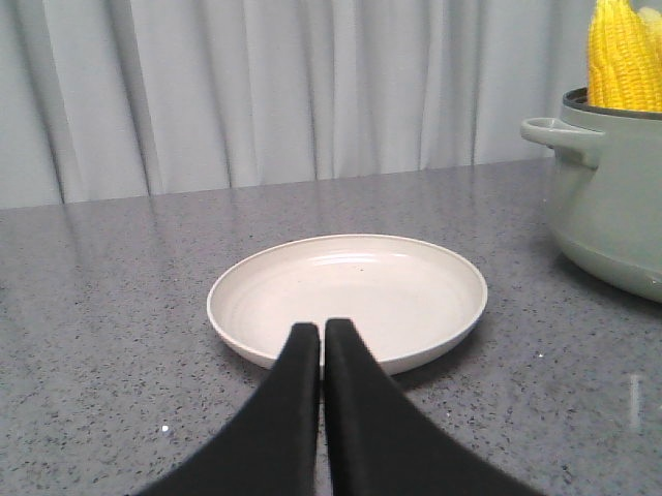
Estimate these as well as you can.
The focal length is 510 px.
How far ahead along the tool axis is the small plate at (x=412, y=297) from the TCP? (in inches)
About 9.5in.
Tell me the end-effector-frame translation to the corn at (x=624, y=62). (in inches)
Right: 9.0in; up: 1.8in; forward: 11.5in.
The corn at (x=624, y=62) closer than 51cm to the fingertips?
Yes.
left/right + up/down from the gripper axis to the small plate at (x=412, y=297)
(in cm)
Right: 7.4cm; down: 11.9cm.
